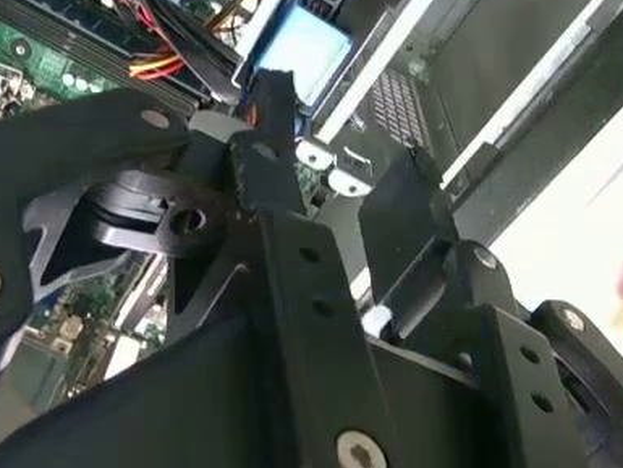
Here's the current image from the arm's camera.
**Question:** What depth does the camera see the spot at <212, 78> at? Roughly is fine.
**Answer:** 27 cm

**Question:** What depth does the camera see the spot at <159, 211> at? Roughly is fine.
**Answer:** 10 cm

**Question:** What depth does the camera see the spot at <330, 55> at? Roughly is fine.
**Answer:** 20 cm

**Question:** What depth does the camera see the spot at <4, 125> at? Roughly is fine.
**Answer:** 9 cm

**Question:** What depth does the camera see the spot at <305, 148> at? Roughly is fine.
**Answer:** 22 cm

